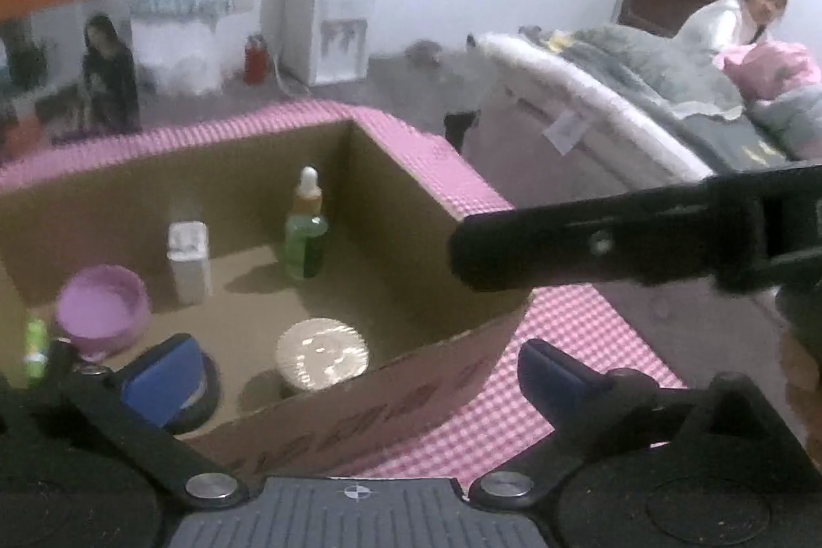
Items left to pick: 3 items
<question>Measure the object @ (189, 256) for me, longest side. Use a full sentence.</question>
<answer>The actual length of the object @ (189, 256) is close to 6.2 centimetres.</answer>
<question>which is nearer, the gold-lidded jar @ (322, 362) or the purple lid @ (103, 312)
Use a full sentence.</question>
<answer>Checking the gold-lidded jar @ (322, 362) against the purple lid @ (103, 312), the one with less depth is the gold-lidded jar.</answer>
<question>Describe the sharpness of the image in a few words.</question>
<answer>Slightly blurry and grainy</answer>
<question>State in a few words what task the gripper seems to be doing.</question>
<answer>Handling small items in a box</answer>
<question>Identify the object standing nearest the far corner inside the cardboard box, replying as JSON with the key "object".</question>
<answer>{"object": "green dropper bottle"}</answer>
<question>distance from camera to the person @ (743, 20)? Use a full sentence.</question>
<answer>The depth of the person @ (743, 20) is 124.9 centimetres.</answer>
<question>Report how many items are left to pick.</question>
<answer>3 items</answer>
